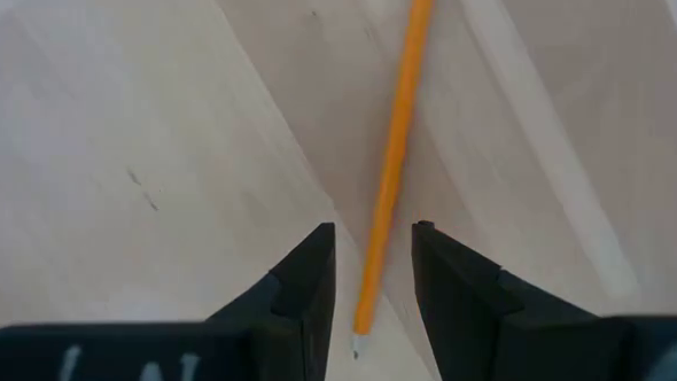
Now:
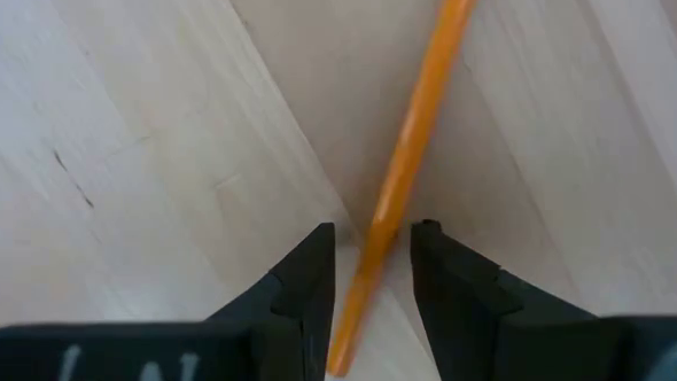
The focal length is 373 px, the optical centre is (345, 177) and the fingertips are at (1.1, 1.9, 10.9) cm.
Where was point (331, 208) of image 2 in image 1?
[327, 212]
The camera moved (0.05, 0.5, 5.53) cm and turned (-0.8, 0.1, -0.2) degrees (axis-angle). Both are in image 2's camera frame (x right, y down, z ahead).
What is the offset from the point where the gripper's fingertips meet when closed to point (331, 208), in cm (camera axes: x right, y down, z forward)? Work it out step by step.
Same point in image 1: (327, 212)
Lens distortion: small
Without the rotation = (327, 212) rotated by (0.8, -0.1, 0.2) degrees = (326, 207)
Disparity in x = 326 - 331 = -5 px, too small to triangulate
Estimated depth ≈ 10.8 cm
Right of the camera = (x - centre x) * depth / focal length = (331 - 345) * 10.8 / 373 = -0.4 cm
Down from the camera = (y - centre y) * depth / focal length = (208 - 177) * 10.8 / 373 = 0.9 cm
Offset = (right, down, depth) - fingertips = (-0.4, 0.9, 10.8) - (1.1, 1.9, 10.9) = (-1.5, -1.0, -0.1) cm
Would closing now pinch that exact spot? yes
